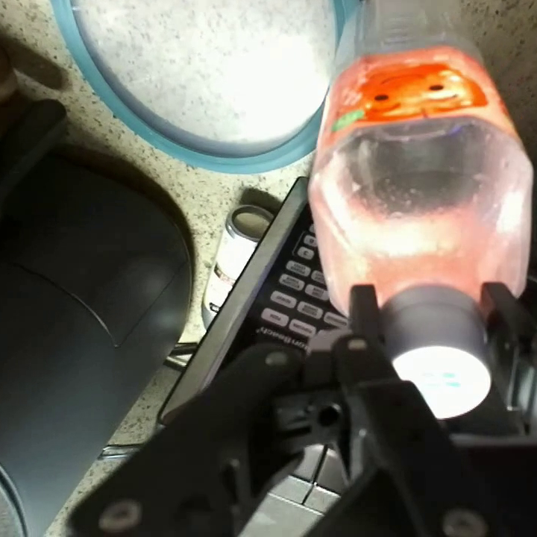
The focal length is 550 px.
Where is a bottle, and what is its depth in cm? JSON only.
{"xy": [421, 185], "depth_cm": 17.4}
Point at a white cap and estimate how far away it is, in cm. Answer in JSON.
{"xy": [450, 375], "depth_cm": 15.0}
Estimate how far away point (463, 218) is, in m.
0.171
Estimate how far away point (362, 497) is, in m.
0.085
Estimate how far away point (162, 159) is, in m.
0.530
